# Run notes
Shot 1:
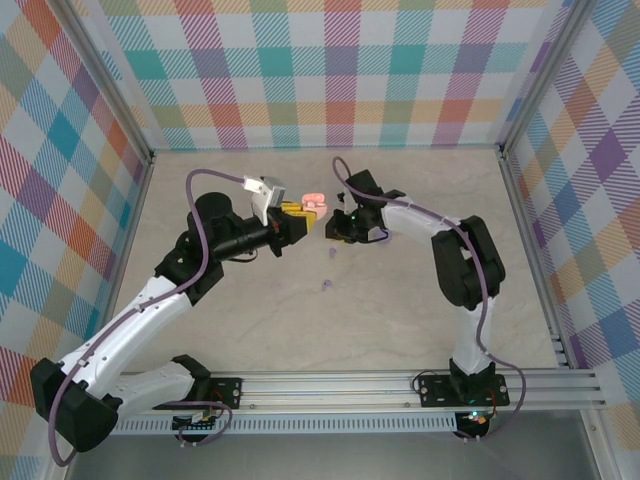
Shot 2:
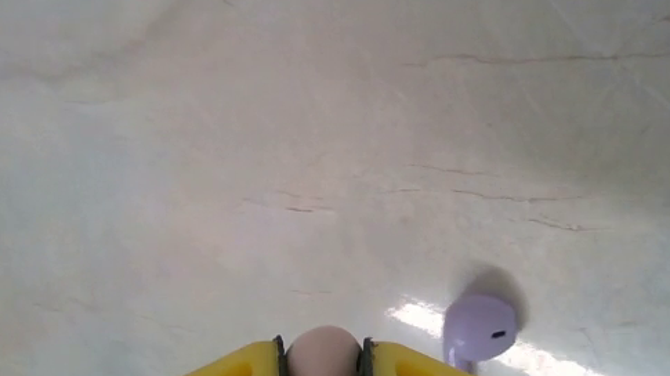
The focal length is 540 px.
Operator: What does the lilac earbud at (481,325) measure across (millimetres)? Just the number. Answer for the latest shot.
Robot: 18
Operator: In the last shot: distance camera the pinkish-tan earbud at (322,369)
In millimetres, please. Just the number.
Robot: 80
